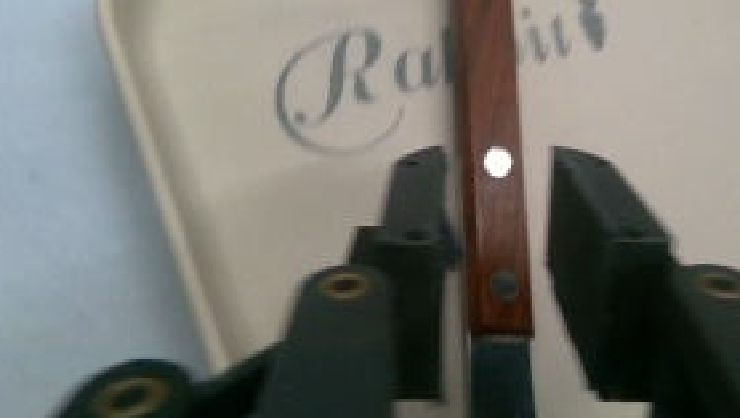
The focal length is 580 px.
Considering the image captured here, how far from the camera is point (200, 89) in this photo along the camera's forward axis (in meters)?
0.130

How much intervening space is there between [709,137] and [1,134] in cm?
17.1

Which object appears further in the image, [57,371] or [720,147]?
[720,147]

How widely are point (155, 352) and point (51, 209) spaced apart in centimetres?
3.5

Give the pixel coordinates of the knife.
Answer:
(488, 177)

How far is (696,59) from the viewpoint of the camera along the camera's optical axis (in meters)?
0.165

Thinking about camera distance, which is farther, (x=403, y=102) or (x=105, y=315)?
(x=403, y=102)

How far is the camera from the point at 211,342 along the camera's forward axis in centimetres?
10.1

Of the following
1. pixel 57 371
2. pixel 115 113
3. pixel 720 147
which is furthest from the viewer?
pixel 720 147

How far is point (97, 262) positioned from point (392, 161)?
0.203 ft

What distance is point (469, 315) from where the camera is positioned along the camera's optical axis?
4.14 inches

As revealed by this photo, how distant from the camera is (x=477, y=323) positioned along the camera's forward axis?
10.2 cm

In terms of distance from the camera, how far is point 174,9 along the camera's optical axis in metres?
0.136

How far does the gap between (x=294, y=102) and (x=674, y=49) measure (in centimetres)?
11.7

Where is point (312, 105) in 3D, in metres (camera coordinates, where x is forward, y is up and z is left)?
(0.133, 0.024, 0.013)

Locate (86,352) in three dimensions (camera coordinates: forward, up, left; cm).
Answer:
(10.9, -2.5, 4.9)

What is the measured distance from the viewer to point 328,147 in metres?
0.130

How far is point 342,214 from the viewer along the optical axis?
4.91 inches
